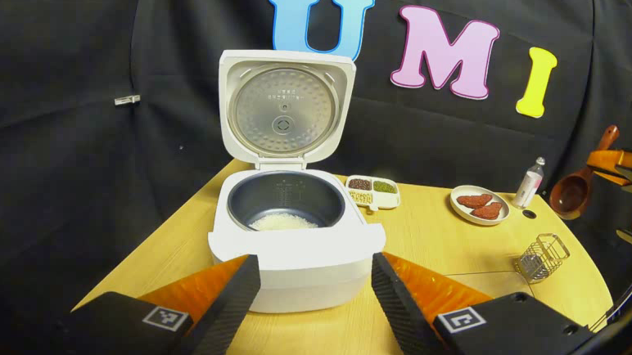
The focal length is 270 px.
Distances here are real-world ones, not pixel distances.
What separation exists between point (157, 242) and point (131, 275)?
0.117 metres

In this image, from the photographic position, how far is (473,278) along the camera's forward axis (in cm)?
43.5

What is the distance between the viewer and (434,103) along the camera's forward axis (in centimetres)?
74.0

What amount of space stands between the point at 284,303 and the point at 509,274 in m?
0.477

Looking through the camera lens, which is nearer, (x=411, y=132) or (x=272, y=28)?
(x=272, y=28)

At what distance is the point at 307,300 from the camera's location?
332mm

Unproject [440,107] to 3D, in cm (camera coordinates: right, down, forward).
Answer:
(40.0, -24.1, 74.2)

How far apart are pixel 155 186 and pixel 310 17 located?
0.924 m

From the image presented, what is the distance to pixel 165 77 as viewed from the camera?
2.436 ft

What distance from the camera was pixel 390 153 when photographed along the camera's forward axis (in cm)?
84.5

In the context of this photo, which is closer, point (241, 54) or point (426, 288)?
point (426, 288)

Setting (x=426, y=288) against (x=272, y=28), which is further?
(x=272, y=28)

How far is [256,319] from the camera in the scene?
1.158 ft

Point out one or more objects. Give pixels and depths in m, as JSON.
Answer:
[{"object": "divided dish", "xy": [372, 190], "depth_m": 0.751}, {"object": "raised lid", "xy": [286, 114], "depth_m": 0.466}, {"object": "rice cooker", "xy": [296, 249], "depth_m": 0.300}]

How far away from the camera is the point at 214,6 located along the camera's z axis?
628 mm

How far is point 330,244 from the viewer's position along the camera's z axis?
30.7 centimetres

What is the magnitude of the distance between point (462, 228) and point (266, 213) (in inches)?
19.31

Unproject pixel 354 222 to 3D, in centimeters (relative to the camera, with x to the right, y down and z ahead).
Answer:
(6.0, 8.2, 41.3)
